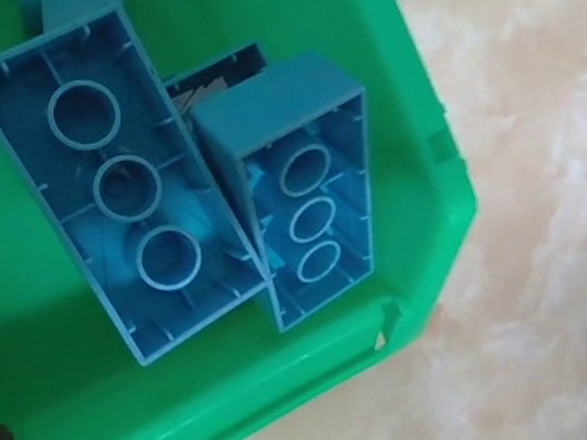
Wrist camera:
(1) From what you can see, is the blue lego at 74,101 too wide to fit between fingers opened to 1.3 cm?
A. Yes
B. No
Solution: A. Yes
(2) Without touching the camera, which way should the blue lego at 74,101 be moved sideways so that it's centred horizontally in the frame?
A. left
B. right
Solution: B. right
